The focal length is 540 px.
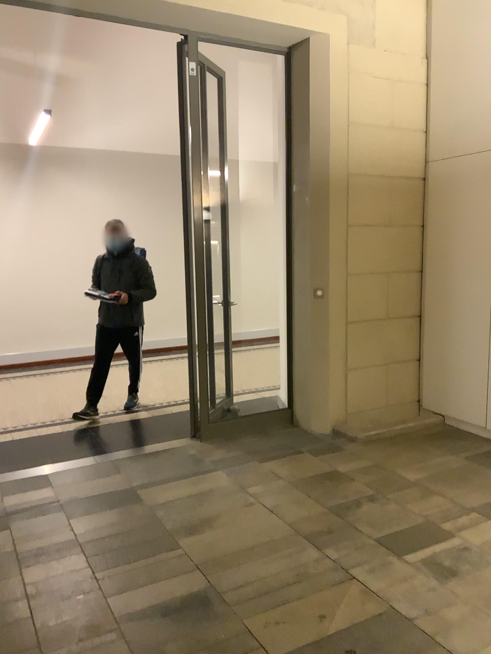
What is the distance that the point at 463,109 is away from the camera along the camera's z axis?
13.9 ft

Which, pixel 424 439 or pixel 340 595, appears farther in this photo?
pixel 424 439

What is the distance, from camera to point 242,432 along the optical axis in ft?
15.0

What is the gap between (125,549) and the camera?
110 inches

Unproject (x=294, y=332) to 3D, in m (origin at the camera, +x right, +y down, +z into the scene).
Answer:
(0.43, 0.11, 4.68)

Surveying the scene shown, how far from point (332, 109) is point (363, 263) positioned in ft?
4.04

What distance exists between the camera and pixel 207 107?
471cm

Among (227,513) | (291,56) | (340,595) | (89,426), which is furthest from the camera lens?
(89,426)

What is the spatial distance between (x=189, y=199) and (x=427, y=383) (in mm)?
2626

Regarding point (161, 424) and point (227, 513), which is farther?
point (161, 424)

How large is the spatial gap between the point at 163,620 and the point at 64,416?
9.73ft

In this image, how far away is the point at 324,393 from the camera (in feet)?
14.5

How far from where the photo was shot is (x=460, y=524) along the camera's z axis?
2.99 metres

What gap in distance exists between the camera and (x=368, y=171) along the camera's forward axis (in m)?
4.43

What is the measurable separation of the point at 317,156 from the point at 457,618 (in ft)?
10.6

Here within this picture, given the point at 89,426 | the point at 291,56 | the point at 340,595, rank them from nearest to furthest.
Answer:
the point at 340,595 → the point at 291,56 → the point at 89,426

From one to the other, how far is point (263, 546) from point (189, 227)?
2.41m

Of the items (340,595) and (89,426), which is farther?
(89,426)

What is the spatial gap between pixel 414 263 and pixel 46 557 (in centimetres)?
364

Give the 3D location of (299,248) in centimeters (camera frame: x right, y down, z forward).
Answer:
(45, -59, 449)

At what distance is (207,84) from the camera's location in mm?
4656

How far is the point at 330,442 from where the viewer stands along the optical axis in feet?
14.2

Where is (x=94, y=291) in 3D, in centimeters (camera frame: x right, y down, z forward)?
(-133, -25, 482)
